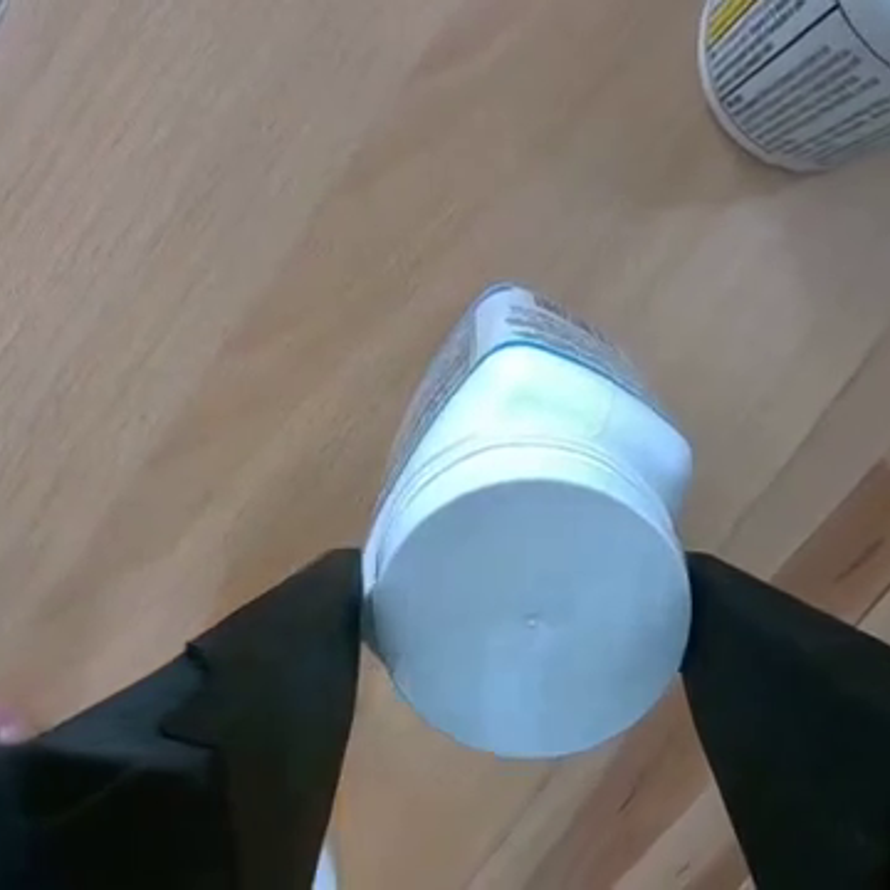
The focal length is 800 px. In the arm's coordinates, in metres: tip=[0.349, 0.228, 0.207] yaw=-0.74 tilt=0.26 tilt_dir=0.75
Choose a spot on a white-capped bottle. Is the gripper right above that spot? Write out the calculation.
White-capped bottle: at (522, 559)
Going straight down, the gripper lands at: (534, 591)
Error right in the image ≈ -0.004 m
Error up in the image ≈ 0.009 m
Image right, in the arm's axes = (cos(yaw), sin(yaw)) = (cos(-0.74), sin(-0.74)) = (0.738, -0.674)
Image up, in the arm's axes = (-sin(yaw), cos(yaw)) = (0.674, 0.738)
Move = error right · image right + error up · image up = -0.004 · (0.738, -0.674) + 0.009 · (0.674, 0.738) = (0.003, 0.009) m
Goal = tip + move = (0.349, 0.228) + (0.003, 0.009) = (0.352, 0.237) m
Length of the move = √(0.003² + 0.009²) = 0.009 m
Lined up (within 0.02 m)? 0.009 < 0.02, so yes
